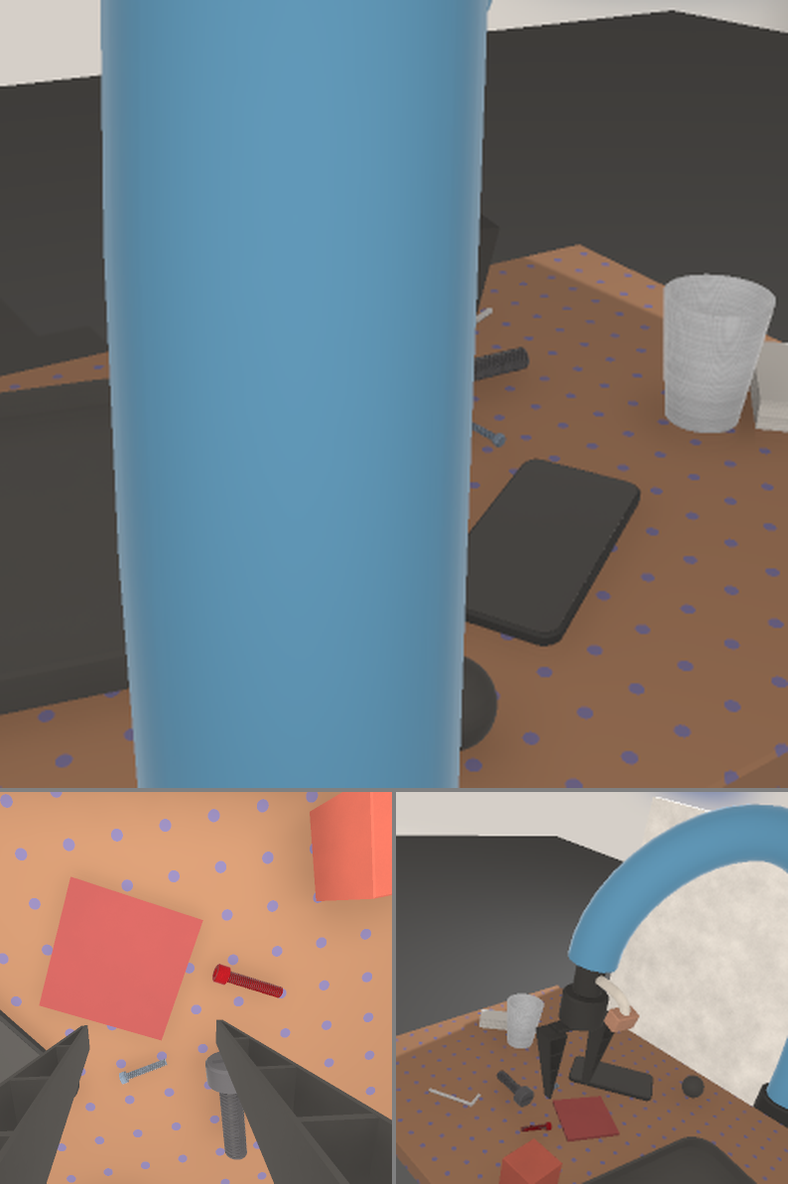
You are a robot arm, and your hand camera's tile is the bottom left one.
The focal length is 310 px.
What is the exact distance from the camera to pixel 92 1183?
0.237m

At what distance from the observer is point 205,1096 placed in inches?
9.14

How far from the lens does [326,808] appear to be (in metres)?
0.177

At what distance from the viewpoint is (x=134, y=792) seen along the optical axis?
0.175 m

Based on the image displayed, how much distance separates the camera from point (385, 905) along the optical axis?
21.6cm

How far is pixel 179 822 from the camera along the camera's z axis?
7.19 inches

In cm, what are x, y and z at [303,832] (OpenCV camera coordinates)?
(6.4, -9.5, 19.6)

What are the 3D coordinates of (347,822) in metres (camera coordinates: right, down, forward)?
(0.074, -0.083, 0.163)

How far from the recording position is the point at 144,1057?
21.7 centimetres

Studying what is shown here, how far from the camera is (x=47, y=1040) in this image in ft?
0.667

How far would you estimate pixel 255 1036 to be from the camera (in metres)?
0.226

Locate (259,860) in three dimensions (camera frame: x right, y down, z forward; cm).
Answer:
(3.8, -7.9, 19.6)
